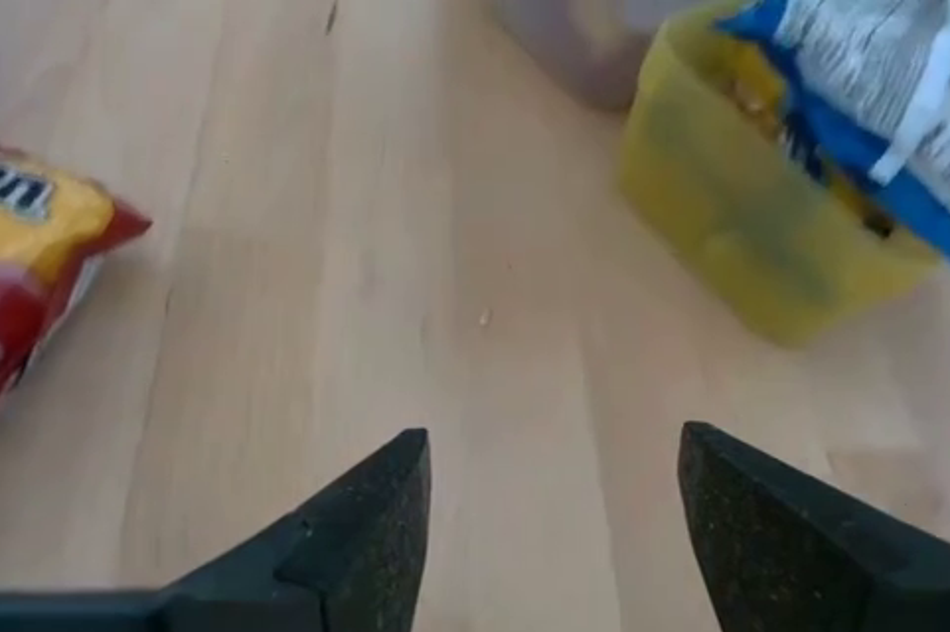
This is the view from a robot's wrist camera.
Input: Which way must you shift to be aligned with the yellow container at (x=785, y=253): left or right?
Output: right
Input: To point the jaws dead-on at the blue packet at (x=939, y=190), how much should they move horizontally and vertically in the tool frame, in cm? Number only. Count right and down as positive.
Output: (13.4, -3.3)
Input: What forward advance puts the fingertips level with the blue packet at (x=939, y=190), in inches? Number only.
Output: 4.5
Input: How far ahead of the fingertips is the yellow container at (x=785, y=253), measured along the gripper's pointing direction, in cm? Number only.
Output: 13.5
